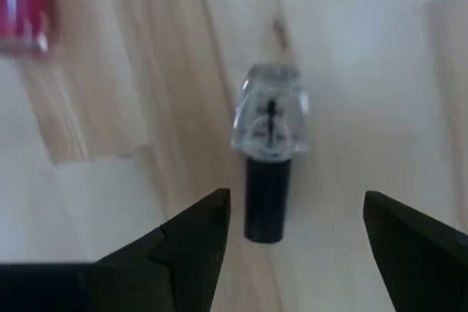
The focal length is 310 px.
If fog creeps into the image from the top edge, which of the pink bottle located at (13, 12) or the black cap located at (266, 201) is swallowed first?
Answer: The pink bottle
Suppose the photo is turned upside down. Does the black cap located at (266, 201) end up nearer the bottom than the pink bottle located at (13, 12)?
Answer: No
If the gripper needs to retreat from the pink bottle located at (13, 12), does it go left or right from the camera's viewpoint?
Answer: Right
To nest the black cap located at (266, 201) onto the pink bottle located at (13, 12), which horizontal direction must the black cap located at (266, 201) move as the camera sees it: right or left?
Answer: Left
